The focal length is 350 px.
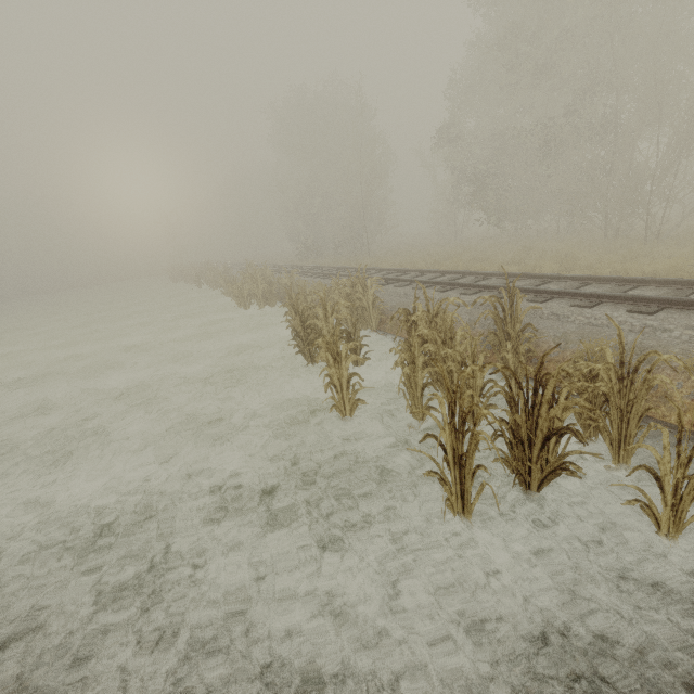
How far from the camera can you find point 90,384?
9.93m

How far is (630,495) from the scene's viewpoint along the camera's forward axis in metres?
3.70

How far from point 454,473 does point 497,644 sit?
1.30 meters

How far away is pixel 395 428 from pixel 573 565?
113 inches

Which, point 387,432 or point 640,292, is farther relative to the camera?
point 640,292

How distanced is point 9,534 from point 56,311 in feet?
108

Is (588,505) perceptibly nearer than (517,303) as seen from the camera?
Yes

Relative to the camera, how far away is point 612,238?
16016mm

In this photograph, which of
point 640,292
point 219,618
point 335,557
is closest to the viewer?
point 219,618

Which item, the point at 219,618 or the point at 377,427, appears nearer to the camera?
the point at 219,618

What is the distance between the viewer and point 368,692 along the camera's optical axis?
2.51m

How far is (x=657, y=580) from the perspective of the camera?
2.90 metres

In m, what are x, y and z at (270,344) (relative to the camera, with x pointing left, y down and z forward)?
(2.47, -0.09, 11.22)

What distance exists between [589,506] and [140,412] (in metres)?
8.14

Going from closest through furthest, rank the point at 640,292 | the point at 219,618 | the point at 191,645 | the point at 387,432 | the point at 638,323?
the point at 191,645
the point at 219,618
the point at 387,432
the point at 638,323
the point at 640,292

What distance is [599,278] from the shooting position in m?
8.41

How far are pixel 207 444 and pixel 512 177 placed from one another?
73.2ft

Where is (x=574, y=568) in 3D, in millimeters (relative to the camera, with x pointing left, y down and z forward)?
(-2024, 1976, 3092)

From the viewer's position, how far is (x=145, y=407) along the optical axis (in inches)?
310

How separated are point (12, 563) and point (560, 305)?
32.1 ft

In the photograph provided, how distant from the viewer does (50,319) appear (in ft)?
84.8

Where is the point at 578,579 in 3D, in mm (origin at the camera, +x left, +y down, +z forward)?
(-2002, 2011, 3000)
